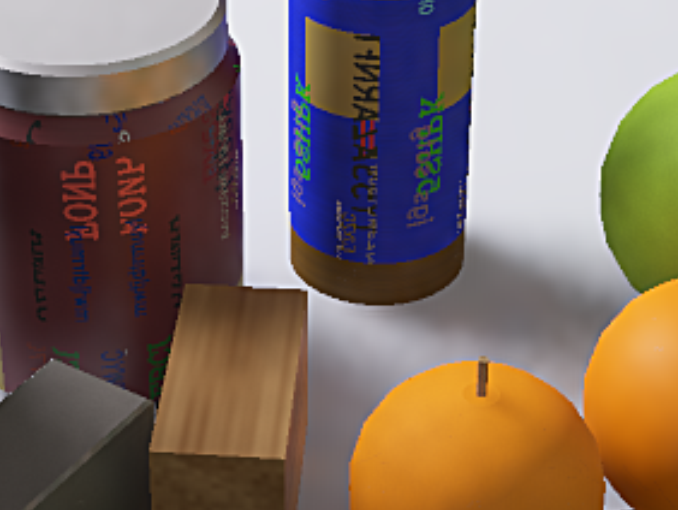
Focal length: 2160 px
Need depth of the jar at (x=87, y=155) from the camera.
21.1 inches.

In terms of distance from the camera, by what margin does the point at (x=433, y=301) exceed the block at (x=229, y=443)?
5.0 inches.

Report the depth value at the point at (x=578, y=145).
27.9 inches.

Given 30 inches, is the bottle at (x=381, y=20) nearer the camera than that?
Yes.

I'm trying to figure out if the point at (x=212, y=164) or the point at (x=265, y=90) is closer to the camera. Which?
The point at (x=212, y=164).

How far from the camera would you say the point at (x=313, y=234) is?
24.7 inches.

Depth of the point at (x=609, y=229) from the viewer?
23.9 inches.

